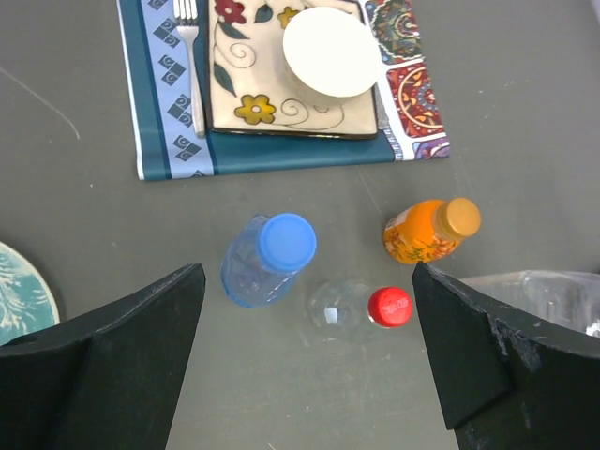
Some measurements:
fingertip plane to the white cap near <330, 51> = 33.4 cm
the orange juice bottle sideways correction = right 12.4 cm
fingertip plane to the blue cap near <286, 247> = 3.6 cm
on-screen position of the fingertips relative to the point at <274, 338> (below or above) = above
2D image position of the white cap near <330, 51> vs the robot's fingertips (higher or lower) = higher
